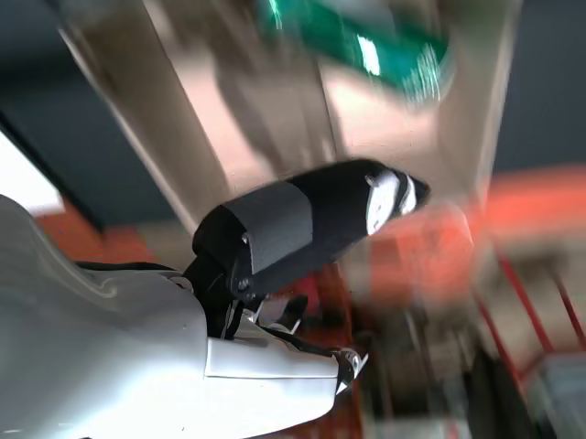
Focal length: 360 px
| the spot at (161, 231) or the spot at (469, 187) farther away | The spot at (161, 231) |
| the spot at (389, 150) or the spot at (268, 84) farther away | The spot at (389, 150) |
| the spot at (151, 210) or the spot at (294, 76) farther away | The spot at (151, 210) |
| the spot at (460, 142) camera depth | 27.6 centimetres |
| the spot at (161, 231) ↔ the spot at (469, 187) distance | 32.4 centimetres |
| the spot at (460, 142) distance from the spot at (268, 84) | 15.8 centimetres |
